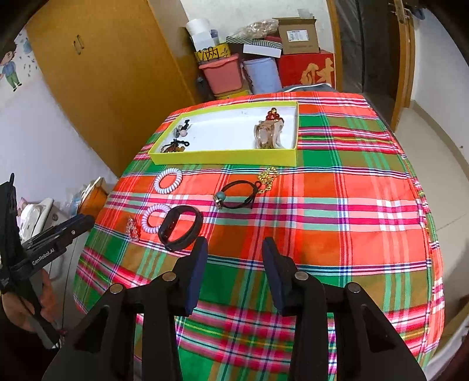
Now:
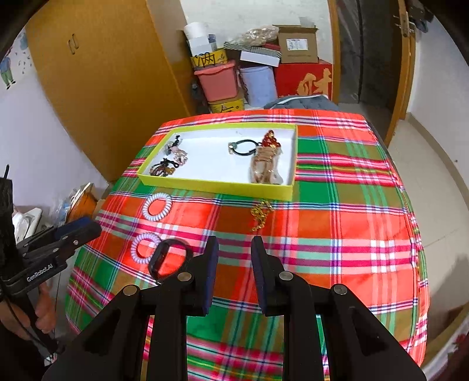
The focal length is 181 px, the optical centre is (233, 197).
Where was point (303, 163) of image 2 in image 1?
[306, 134]
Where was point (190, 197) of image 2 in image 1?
[200, 169]
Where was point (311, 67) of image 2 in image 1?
[313, 57]
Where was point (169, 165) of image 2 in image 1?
[179, 145]
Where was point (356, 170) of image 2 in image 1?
[357, 139]
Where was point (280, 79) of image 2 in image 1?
[283, 70]
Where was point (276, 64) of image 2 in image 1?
[278, 56]
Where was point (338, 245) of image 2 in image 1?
[345, 203]
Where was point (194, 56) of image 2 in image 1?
[198, 50]
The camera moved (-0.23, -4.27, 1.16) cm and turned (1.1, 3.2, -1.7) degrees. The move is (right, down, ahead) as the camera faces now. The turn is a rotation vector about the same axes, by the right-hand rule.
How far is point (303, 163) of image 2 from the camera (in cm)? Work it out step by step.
In image 1: (306, 134)
Lens distortion: too large to triangulate
Depth ≈ 28.0 cm
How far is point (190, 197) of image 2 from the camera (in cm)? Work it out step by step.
In image 1: (200, 169)
Lens distortion: small
Corrected for the turn = (200, 169) rotated by (-1.1, -3.2, 1.7) degrees = (190, 171)
Parallax in y = 171 − 197 = -26 px
Pixels from centre = 171 − 197 = -26 px
Depth = (focal length × move down − pixels from centre × move ahead) / parallax = (181 × (-4.27) − (-26) × 1.16) / (-26) = (-772.87 − (-30.16)) / (-26) = -742.71 / (-26) = 28.6 cm
